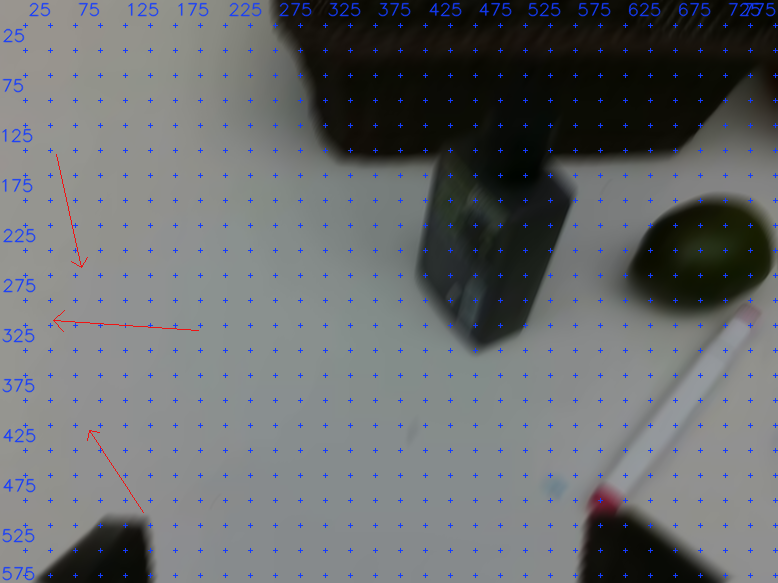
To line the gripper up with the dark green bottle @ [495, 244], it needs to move 3.2 inches right.
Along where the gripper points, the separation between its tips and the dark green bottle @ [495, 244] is 10.3 inches.
